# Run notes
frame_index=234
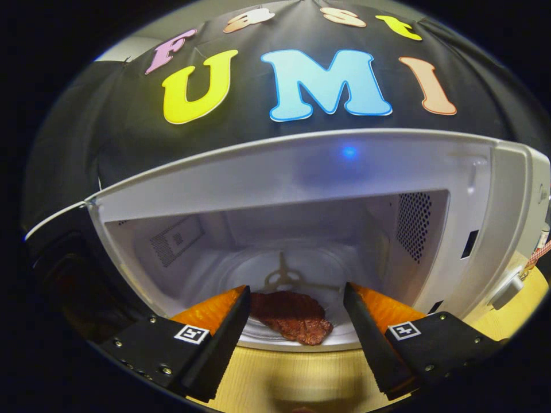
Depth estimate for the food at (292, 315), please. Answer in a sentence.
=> Its depth is about 15.8 centimeters.
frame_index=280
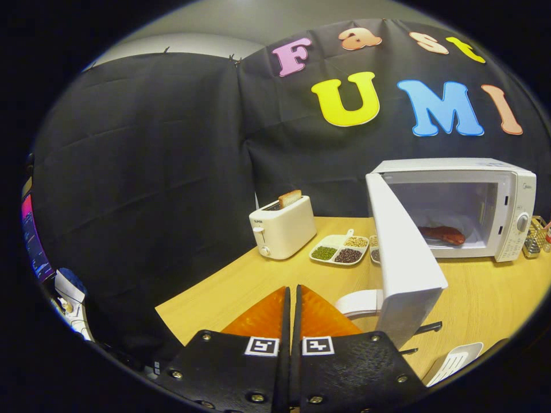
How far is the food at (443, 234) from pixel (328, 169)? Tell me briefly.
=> Best guess: 56.9 centimeters.
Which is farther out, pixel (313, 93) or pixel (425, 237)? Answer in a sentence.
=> That would be pixel (313, 93).
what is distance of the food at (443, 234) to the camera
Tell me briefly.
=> 30.2 centimeters or so.
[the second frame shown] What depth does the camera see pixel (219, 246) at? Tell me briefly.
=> Close to 87.3 centimeters.
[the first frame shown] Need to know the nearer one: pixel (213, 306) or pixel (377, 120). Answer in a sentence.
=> Pixel (213, 306) is closer to the camera.
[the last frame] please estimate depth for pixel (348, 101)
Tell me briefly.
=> 64.4 centimeters from the camera.
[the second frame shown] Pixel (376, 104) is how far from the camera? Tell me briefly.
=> 57.6 centimeters or so.
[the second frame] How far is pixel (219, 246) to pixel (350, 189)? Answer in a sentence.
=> That's roughly 67.9 centimeters.
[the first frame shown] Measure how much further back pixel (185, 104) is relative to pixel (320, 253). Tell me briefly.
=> About 18.9 centimeters further away.
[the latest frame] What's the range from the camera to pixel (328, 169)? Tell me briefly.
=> Roughly 78.5 centimeters from the viewpoint.
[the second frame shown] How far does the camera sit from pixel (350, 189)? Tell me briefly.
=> Roughly 74.9 centimeters from the viewpoint.
